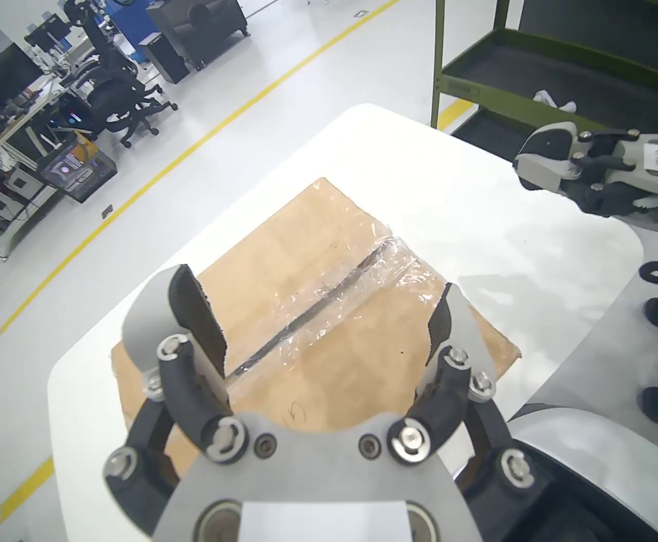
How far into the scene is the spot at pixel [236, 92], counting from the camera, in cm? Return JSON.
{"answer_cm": 214.2}
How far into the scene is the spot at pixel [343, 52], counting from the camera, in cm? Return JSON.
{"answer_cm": 190.4}
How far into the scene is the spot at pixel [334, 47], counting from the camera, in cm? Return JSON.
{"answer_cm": 197.5}
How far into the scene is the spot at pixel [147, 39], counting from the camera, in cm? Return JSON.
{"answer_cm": 246.2}
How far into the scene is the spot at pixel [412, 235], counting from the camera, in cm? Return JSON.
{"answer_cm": 39.5}
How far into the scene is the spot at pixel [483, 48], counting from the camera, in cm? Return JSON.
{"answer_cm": 78.5}
